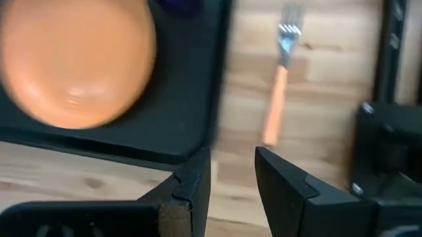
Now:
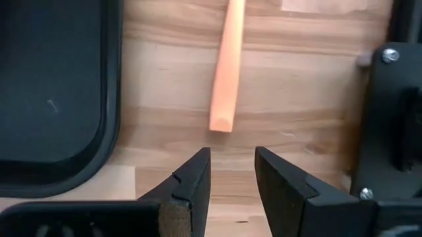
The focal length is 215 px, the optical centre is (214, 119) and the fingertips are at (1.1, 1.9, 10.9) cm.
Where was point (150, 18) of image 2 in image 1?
[231, 82]
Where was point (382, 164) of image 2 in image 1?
[366, 172]
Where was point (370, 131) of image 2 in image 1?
[360, 152]
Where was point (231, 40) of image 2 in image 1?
[276, 95]
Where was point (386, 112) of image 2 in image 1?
[366, 141]
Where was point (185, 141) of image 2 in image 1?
[248, 149]
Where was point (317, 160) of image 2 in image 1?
[327, 168]
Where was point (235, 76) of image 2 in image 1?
[278, 114]
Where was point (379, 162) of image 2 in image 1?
[364, 170]
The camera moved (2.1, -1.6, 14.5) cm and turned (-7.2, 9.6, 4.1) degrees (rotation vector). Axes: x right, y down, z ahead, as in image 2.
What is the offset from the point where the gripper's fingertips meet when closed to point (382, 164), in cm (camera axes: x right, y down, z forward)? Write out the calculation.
In image 1: (366, 172)
Lens distortion: small
With the camera's turn undone = (366, 172) rotated by (7.2, -9.6, -4.1) degrees = (317, 132)
Disparity in x = 317 - 382 = -65 px
Pixels from centre = 317 - 214 = 103 px
Depth = (focal length * move right - pixels from centre * move ahead) / disparity = (215 * 2.1 - 103 * 14.5) / (-65) = (451.5 - 1493.5) / (-65) = -1042 / (-65) = 16.0 cm
Right of the camera: about 12.7 cm
Down from the camera: about 3.4 cm
Offset = (right, down, depth) - fingertips = (12.7, 3.4, 16.0) - (1.1, 1.9, 10.9) = (11.6, 1.5, 5.1) cm
Would closing now pinch that exact spot? no
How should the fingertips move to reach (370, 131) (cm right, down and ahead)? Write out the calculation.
In image 1: (360, 152)
Lens distortion: small
With the camera's turn undone = (360, 152) rotated by (7.2, -9.6, -4.1) degrees = (312, 115)
Disparity in x = 312 - 370 = -58 px
Pixels from centre = 312 - 214 = 98 px
Depth = (focal length * move right - pixels from centre * move ahead) / disparity = (215 * 2.1 - 98 * 14.5) / (-58) = (451.5 - 1421) / (-58) = -969.5 / (-58) = 16.7 cm
Right of the camera: about 12.3 cm
Down from the camera: about 1.0 cm
Offset = (right, down, depth) - fingertips = (12.3, 1.0, 16.7) - (1.1, 1.9, 10.9) = (11.2, -0.9, 5.8) cm
Would closing now pinch that exact spot? no
